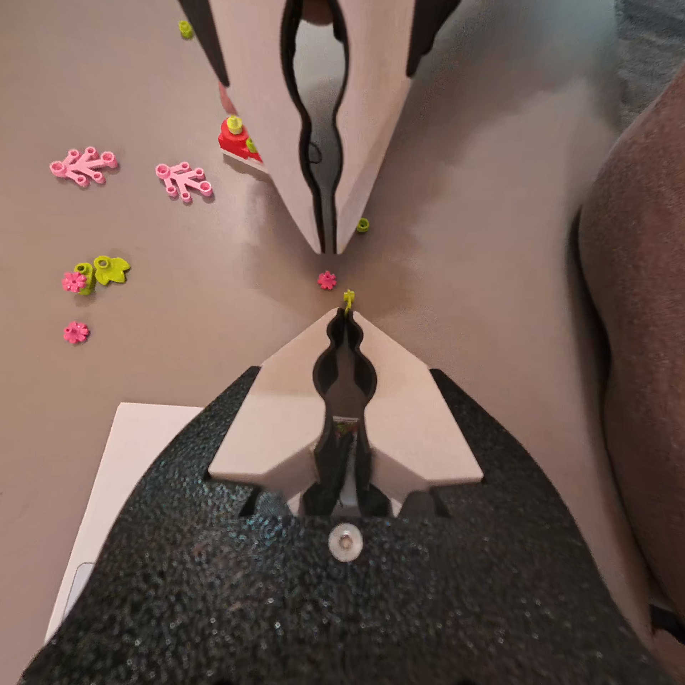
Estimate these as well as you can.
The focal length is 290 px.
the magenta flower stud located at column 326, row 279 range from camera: 154 mm
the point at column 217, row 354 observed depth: 143 mm
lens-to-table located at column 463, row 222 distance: 175 mm
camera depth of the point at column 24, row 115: 156 mm
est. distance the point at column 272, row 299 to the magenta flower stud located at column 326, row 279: 31 mm
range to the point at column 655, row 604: 141 mm
